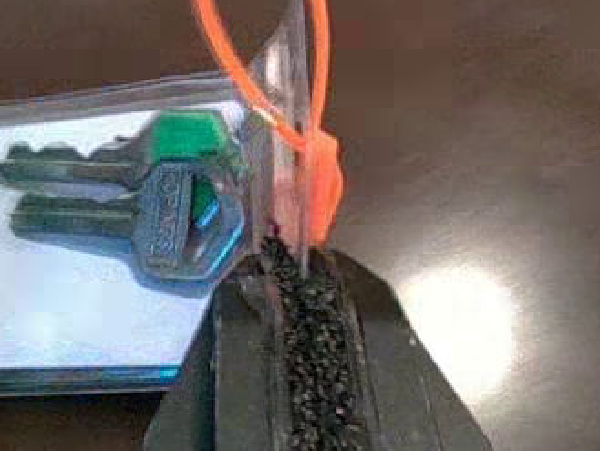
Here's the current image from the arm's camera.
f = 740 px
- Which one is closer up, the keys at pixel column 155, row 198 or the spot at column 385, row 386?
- the spot at column 385, row 386
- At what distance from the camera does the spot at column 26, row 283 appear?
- 13.4 centimeters
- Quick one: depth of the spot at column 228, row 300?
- 8.9 centimeters
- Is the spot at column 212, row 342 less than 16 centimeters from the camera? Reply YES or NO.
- YES
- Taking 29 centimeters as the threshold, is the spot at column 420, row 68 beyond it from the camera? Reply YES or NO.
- NO
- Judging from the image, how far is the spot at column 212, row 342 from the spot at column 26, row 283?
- 6.5 centimeters
